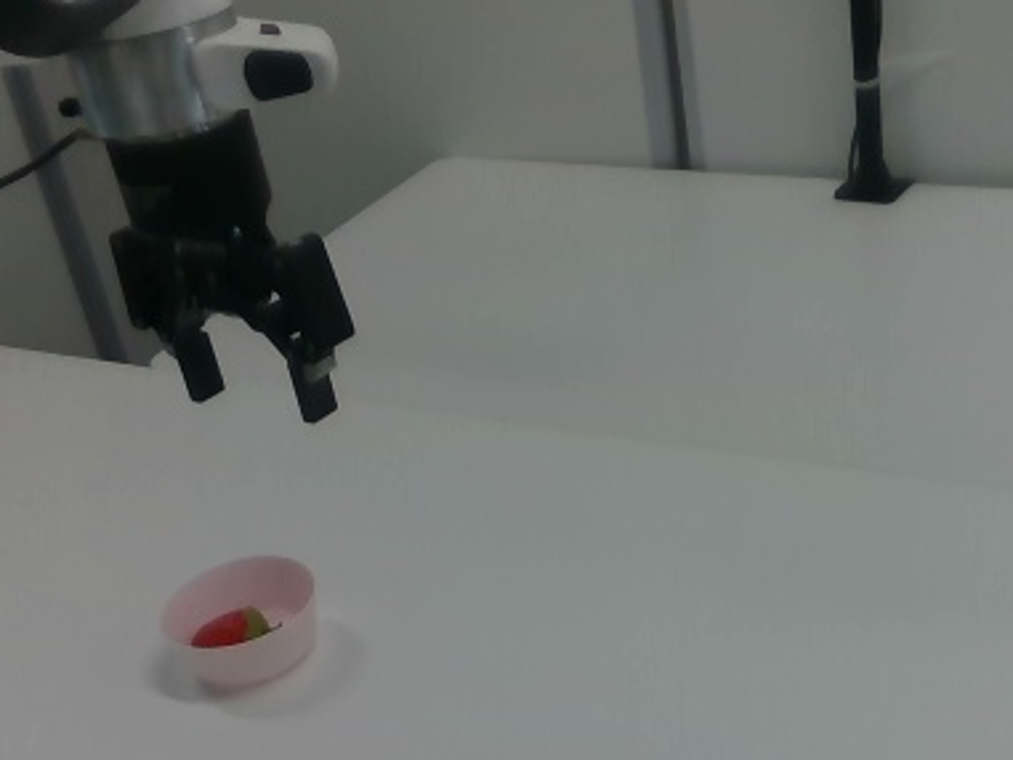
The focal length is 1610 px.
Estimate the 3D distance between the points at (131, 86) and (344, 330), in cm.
16.1
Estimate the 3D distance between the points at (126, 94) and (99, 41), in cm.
2.8
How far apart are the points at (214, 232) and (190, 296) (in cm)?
6.7
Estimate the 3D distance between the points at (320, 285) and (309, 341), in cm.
3.0
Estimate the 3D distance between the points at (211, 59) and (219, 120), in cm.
4.0
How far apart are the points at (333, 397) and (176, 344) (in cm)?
11.0
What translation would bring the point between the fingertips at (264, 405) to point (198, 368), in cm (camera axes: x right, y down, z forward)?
-4.1, -2.2, 1.2
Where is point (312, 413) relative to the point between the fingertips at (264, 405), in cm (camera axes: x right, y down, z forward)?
3.5, 0.7, -3.6
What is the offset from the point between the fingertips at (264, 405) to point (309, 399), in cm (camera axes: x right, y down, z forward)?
3.4, 0.0, -3.9
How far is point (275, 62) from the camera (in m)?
0.805
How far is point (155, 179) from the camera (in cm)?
81.8
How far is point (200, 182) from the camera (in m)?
0.821
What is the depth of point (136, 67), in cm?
78.3
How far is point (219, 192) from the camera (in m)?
0.827
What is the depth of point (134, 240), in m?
0.898
